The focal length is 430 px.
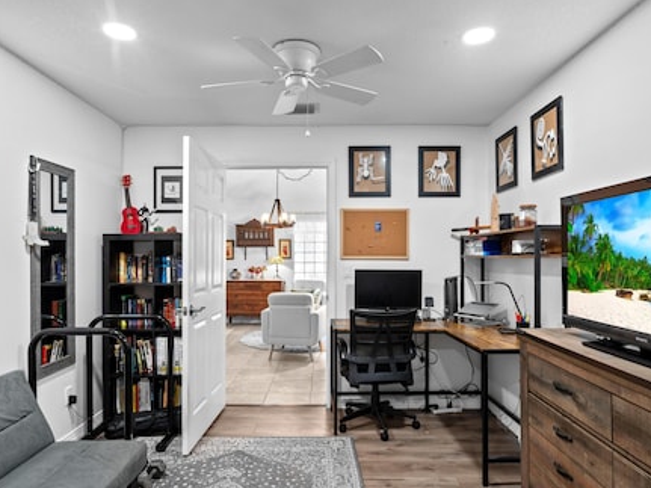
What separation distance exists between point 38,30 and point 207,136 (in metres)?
1.70

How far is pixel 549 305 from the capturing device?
9.00ft

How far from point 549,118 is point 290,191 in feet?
20.7

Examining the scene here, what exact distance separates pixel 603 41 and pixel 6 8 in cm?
292

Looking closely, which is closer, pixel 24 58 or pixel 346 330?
pixel 24 58

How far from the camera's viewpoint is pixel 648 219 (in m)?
1.58

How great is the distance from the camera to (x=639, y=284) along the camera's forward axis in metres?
1.61

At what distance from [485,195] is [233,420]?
2.87 meters

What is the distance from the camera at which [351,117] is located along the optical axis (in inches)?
142

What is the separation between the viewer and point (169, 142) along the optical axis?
3.84 metres

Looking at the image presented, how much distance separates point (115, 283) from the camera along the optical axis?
3.33 meters

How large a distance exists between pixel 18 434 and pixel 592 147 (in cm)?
324

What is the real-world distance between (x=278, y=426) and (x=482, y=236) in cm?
216

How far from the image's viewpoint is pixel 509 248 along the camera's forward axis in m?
3.21

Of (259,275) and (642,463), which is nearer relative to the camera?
(642,463)

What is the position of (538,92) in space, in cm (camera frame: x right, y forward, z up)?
(143, 296, 101)

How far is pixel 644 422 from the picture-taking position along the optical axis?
1357mm

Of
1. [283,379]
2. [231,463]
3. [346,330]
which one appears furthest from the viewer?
[283,379]

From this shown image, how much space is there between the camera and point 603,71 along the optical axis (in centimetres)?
227

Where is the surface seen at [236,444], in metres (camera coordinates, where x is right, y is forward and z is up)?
(-0.63, 2.99, -1.41)

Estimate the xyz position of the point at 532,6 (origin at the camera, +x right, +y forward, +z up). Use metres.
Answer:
(0.95, 2.04, 1.09)

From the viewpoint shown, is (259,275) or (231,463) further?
(259,275)

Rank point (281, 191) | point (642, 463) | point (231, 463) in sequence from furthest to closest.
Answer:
point (281, 191)
point (231, 463)
point (642, 463)
